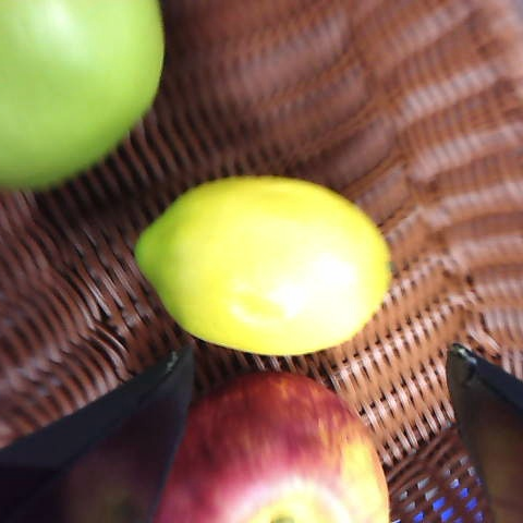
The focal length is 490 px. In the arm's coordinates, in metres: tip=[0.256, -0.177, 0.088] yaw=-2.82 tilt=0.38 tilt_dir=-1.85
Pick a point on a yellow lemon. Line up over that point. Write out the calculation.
Yellow lemon: at (265, 266)
Where the gripper would land: (307, 346)
Offset right in the image ≈ -0.013 m
Offset up in the image ≈ 0.025 m
Image right, in the arm's axes = (cos(yaw), sin(yaw)) = (cos(-2.82), sin(-2.82)) = (-0.949, -0.316)
Image up, in the arm's axes = (-sin(yaw), cos(yaw)) = (0.316, -0.949)
Move = offset right · image right + offset up · image up = -0.013 · (-0.949, -0.316) + 0.025 · (0.316, -0.949) = (0.020, -0.020) m
Goal = tip + move = (0.256, -0.177) + (0.020, -0.020) = (0.276, -0.197) m
Length of the move = √(0.020² + (-0.020)²) = 0.028 m
Already lined up (within 0.02 m)? 0.028 ≥ 0.02, so no
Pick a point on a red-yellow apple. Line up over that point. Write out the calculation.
Red-yellow apple: at (276, 451)
Where the gripper would land: (307, 346)
Offset right in the image ≈ -0.011 m
Offset up in the image ≈ -0.027 m
Image right, in the arm's axes = (cos(yaw), sin(yaw)) = (cos(-2.82), sin(-2.82)) = (-0.949, -0.316)
Image up, in the arm's axes = (-sin(yaw), cos(yaw)) = (0.316, -0.949)
Move = offset right · image right + offset up · image up = -0.011 · (-0.949, -0.316) + (-0.027) · (0.316, -0.949) = (0.002, 0.029) m
Goal = tip + move = (0.256, -0.177) + (0.002, 0.029) = (0.258, -0.148) m
Length of the move = √(0.002² + 0.029²) = 0.029 m
Already lined up (within 0.02 m)? 0.029 ≥ 0.02, so no
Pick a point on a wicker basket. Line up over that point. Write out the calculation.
Wicker basket: at (454, 163)
Where the gripper would land: (307, 346)
Offset right in the image ≈ 0.064 m
Offset up in the image ≈ 0.062 m
Image right, in the arm's axes = (cos(yaw), sin(yaw)) = (cos(-2.82), sin(-2.82)) = (-0.949, -0.316)
Image up, in the arm's axes = (-sin(yaw), cos(yaw)) = (0.316, -0.949)
Move = offset right · image right + offset up · image up = 0.064 · (-0.949, -0.316) + 0.062 · (0.316, -0.949) = (-0.041, -0.079) m
Goal = tip + move = (0.256, -0.177) + (-0.041, -0.079) = (0.215, -0.256) m
Length of the move = √((-0.041)² + (-0.079)²) = 0.089 m
Already lined up (within 0.02 m)? 0.089 ≥ 0.02, so no
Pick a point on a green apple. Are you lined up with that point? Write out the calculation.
Green apple: at (59, 82)
Where the gripper would land: (307, 346)
Offset right in the image ≈ -0.063 m
Offset up in the image ≈ 0.071 m
Image right, in the arm's axes = (cos(yaw), sin(yaw)) = (cos(-2.82), sin(-2.82)) = (-0.949, -0.316)
Image up, in the arm's axes = (-sin(yaw), cos(yaw)) = (0.316, -0.949)
Move = offset right · image right + offset up · image up = -0.063 · (-0.949, -0.316) + 0.071 · (0.316, -0.949) = (0.082, -0.047) m
Goal = tip + move = (0.256, -0.177) + (0.082, -0.047) = (0.338, -0.224) m
Length of the move = √(0.082² + (-0.047)²) = 0.095 m
Lined up (within 0.02 m)? 0.095 ≥ 0.02, so no
